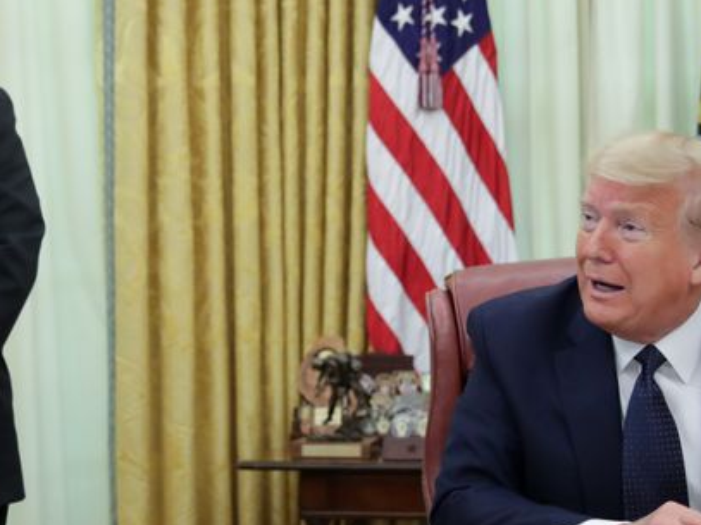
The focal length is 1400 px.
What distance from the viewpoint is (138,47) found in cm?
437

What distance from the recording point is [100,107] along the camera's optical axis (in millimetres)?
4519

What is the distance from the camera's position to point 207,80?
14.3ft

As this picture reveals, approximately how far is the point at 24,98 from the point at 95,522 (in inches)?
55.7

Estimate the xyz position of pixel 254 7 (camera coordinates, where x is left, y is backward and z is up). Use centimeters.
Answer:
(30, -438, 79)

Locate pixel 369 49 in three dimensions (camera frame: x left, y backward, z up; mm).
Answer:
(-58, -4366, 659)

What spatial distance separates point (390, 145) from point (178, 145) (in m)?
0.66

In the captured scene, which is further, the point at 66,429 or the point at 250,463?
the point at 66,429

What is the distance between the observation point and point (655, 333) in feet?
7.14

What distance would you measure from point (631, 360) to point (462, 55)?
229cm

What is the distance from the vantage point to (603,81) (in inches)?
174

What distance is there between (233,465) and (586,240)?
2397 millimetres

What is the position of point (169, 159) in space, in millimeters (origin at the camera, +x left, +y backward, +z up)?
(564, -4369, 322)

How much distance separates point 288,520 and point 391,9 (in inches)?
63.2

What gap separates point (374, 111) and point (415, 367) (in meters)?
0.79

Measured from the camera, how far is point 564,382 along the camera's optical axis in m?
2.14

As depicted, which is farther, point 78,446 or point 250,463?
point 78,446

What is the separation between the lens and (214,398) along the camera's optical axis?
4.34 m

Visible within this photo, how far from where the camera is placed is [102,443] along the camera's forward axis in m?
4.59

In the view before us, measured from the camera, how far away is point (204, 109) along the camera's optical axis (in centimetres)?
439
